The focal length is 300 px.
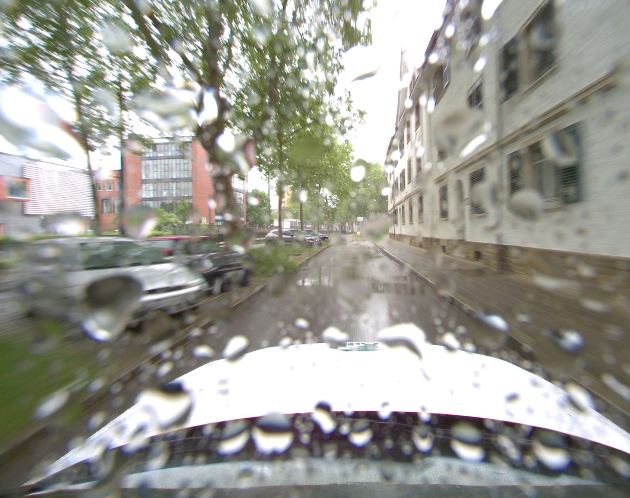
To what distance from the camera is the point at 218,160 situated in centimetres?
1170

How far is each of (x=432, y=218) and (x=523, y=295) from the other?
36.0 ft

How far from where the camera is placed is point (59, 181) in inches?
1154

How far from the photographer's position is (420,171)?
1823cm

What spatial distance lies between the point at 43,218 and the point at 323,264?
91.9ft

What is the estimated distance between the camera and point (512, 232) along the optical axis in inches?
309

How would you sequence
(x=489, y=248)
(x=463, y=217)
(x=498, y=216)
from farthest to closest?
(x=463, y=217), (x=489, y=248), (x=498, y=216)

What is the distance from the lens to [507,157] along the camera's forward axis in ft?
25.4

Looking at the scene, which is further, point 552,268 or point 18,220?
point 18,220

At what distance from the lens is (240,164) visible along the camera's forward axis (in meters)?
12.7

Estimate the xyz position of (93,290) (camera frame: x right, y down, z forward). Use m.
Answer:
(-3.17, 0.58, 4.85)

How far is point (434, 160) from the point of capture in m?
15.2

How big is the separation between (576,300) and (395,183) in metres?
26.6

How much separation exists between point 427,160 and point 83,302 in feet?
51.9

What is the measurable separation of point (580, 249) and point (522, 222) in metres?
2.09

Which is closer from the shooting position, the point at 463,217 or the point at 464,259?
the point at 464,259

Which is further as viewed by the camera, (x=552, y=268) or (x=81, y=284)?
(x=552, y=268)

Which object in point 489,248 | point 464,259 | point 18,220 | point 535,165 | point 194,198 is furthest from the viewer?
point 194,198

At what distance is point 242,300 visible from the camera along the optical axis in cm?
740

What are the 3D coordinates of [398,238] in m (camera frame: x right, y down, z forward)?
(8.40, -1.05, 28.72)

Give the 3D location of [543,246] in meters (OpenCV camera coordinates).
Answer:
(5.40, -0.05, 6.49)

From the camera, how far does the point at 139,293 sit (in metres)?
4.89

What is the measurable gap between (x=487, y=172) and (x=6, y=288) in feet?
52.7
